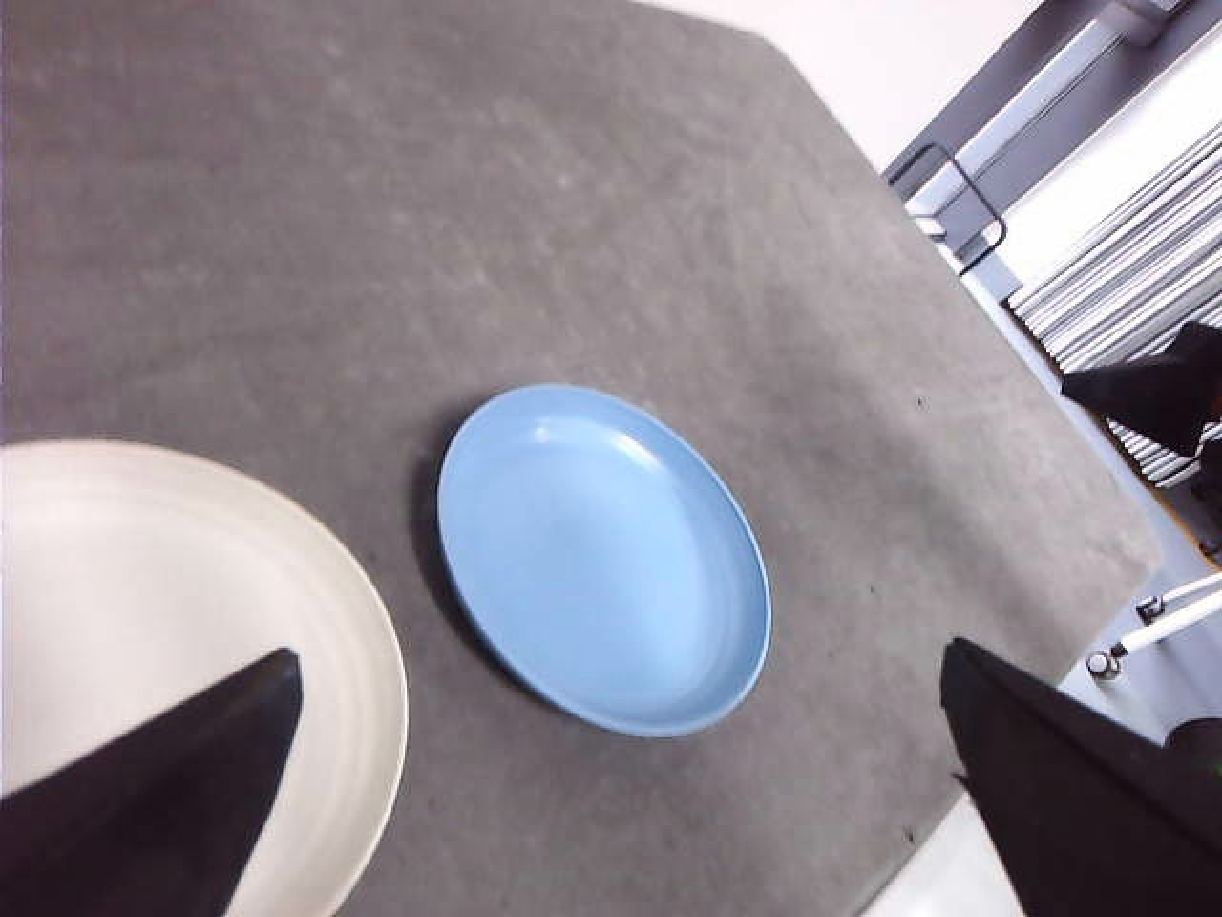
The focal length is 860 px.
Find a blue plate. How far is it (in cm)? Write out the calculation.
Pixel: (602, 554)
Edge pixels: (463, 422), (741, 700)
Size in the image = √((741 - 463)² + (700 - 422)²) = 393 px
Real size ≈ 19.6 cm
Distance = focal length × real size / size in the image = 860 × 19.6 / 393 = 42.9 cm
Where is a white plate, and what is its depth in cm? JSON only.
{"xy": [155, 652], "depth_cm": 32.2}
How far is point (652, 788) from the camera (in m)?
0.408
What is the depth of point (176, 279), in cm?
41.6
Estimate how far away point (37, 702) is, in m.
0.293
